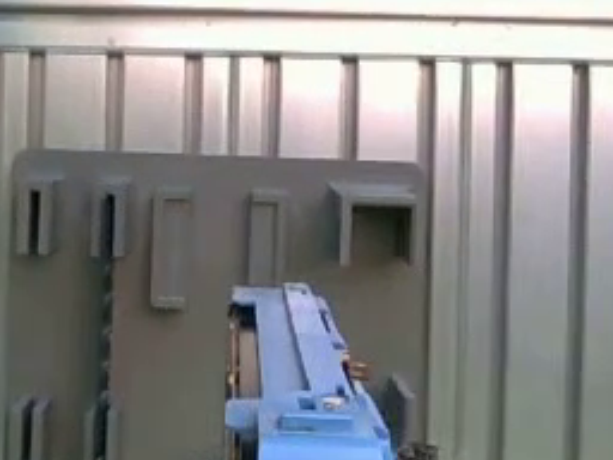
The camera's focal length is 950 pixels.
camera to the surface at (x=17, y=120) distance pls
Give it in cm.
about 47 centimetres
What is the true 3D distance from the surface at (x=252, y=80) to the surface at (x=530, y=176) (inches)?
about 6 inches
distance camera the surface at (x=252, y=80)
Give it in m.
about 0.48 metres
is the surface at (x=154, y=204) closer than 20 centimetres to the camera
no
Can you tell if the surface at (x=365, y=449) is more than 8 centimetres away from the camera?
yes
